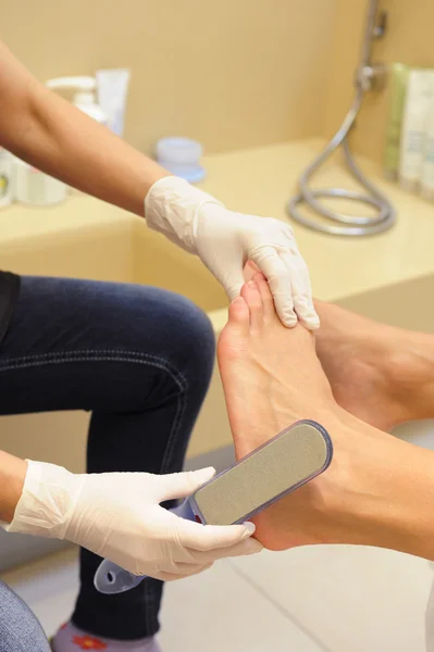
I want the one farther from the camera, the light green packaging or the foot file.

light green packaging

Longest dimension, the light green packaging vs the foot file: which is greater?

foot file

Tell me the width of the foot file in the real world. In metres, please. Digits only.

0.05

